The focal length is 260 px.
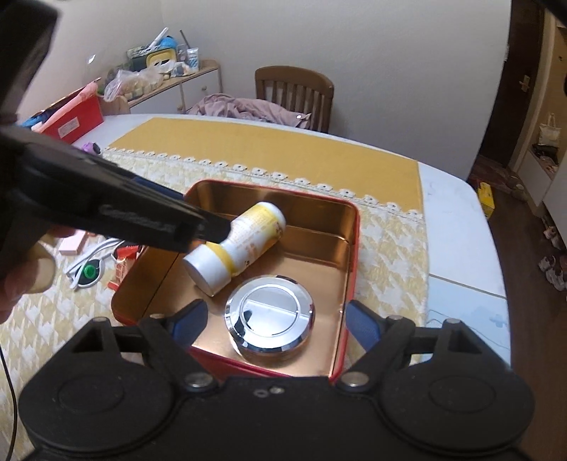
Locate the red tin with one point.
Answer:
(349, 248)

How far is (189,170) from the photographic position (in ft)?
1.372

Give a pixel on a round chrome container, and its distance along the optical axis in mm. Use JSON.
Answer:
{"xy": [271, 316], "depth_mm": 208}

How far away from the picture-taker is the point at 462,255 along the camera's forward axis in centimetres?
29.4

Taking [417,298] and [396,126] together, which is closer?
[417,298]

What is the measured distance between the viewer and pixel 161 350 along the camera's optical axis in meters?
0.066

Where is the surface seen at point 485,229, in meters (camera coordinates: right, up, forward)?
(0.333, 0.021, 0.327)

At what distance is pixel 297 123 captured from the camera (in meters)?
0.849

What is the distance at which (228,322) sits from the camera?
207 millimetres

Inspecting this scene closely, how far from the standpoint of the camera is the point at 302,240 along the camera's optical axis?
0.979ft

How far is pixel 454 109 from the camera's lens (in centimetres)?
83.1

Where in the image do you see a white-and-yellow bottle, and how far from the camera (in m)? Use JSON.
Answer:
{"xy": [241, 245], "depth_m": 0.239}

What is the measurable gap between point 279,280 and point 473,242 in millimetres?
298

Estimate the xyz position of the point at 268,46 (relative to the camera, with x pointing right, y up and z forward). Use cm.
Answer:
(-4.3, 87.7, 94.2)

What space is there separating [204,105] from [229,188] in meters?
0.845

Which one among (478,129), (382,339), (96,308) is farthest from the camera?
(478,129)

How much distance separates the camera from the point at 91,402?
3.9 cm

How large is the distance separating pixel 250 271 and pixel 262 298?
59 millimetres

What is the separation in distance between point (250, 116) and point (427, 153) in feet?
2.659
